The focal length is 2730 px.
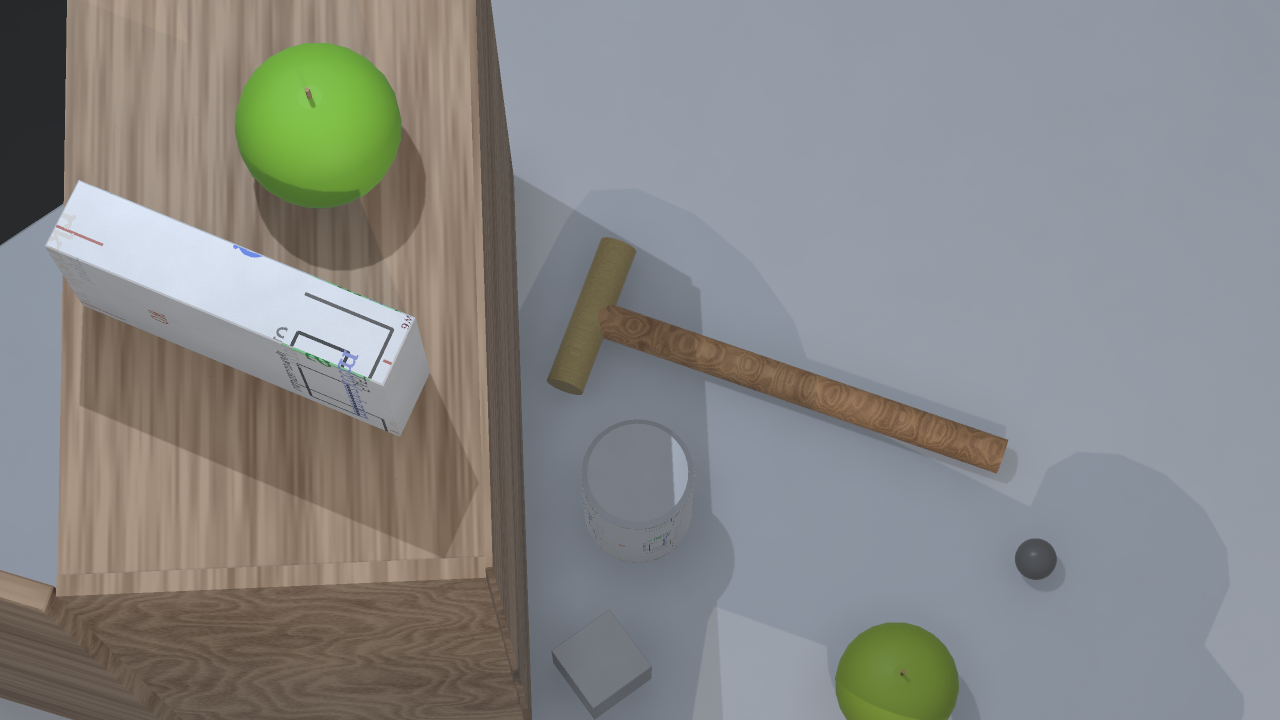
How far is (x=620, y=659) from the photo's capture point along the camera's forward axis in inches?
71.16

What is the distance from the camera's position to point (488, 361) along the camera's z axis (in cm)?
140.8

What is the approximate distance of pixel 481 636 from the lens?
1.50 meters

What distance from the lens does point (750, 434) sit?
1.90 meters

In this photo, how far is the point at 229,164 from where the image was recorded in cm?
141.6

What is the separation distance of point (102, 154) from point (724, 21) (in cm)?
68.0

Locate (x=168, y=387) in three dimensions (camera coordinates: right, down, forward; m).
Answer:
(-0.239, 0.014, 1.382)

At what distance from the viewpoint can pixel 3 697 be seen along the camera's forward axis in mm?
1837

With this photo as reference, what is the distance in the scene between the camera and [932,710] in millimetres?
1781

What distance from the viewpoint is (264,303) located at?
1.29 meters

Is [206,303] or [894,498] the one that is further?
[894,498]

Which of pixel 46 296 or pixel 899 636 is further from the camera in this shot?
pixel 46 296

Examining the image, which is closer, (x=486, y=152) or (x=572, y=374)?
(x=486, y=152)

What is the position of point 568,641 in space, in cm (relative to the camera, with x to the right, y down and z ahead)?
(-4.7, 18.7, 181.1)

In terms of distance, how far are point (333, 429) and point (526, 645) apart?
0.46 meters

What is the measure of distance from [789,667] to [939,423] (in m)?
0.20

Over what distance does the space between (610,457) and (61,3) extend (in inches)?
19.80
